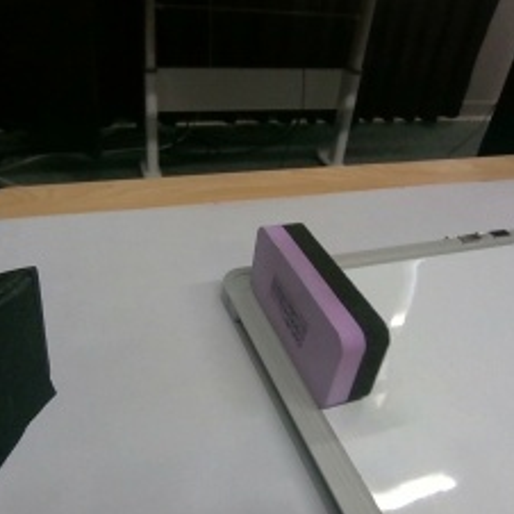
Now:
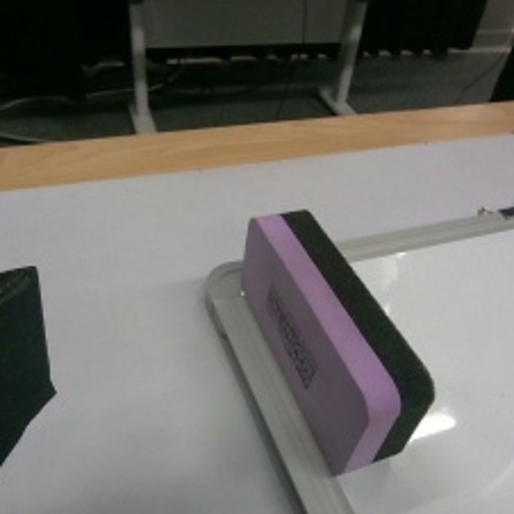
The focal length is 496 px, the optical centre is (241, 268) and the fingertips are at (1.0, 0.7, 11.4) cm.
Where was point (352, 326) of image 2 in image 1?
[332, 295]
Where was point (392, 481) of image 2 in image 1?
[364, 414]
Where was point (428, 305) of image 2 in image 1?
[397, 302]
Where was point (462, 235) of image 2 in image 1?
[428, 253]
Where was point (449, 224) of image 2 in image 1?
[419, 245]
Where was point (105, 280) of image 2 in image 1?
[140, 282]
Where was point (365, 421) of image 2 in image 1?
[339, 356]
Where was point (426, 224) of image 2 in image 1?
[400, 246]
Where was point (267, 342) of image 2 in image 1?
[270, 322]
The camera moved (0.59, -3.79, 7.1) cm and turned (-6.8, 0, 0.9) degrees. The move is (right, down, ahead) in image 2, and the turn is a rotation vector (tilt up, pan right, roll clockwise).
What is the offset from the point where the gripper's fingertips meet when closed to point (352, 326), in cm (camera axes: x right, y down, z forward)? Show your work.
In image 1: (332, 295)
Lens distortion: small
With the camera's turn undone = (332, 295) rotated by (6.8, 0, -0.9) degrees = (332, 235)
Parallax in y = 235 - 326 = -91 px
Pixels from centre = 235 - 268 = -33 px
Depth = (focal length × move down - pixels from centre × move ahead) / parallax = (496 × (-3.79) - (-33) × 7.1) / (-91) = (-1879.84 - (-234.3)) / (-91) = -1645.54 / (-91) = 18.1 cm
Right of the camera = (x - centre x) × depth / focal length = (352 - 241) × 18.1 / 496 = 4.1 cm
Down from the camera = (y - centre y) × depth / focal length = (326 - 268) × 18.1 / 496 = 2.1 cm
From the fingertips = (right, down, depth) - fingertips = (4.1, 2.1, 18.1) - (1.0, 0.7, 11.4) = (3.1, 1.4, 6.7) cm
Would closing now pinch that exact spot? no
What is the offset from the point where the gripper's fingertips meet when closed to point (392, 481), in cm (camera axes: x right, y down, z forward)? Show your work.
In image 1: (364, 414)
Lens distortion: small
With the camera's turn undone = (364, 414) rotated by (6.8, 0, -0.9) degrees = (362, 350)
Parallax in y = 350 - 481 = -131 px
Pixels from centre = 350 - 268 = 82 px
Depth = (focal length × move down - pixels from centre × move ahead) / parallax = (496 × (-3.79) - 82 × 7.1) / (-131) = (-1879.84 - 582.2) / (-131) = -2462.04 / (-131) = 18.8 cm
Right of the camera = (x - centre x) × depth / focal length = (392 - 241) × 18.8 / 496 = 5.7 cm
Down from the camera = (y - centre y) × depth / focal length = (481 - 268) × 18.8 / 496 = 8.1 cm
From the fingertips = (right, down, depth) - fingertips = (5.7, 8.1, 18.8) - (1.0, 0.7, 11.4) = (4.7, 7.4, 7.4) cm
Would closing now pinch that exact spot? no
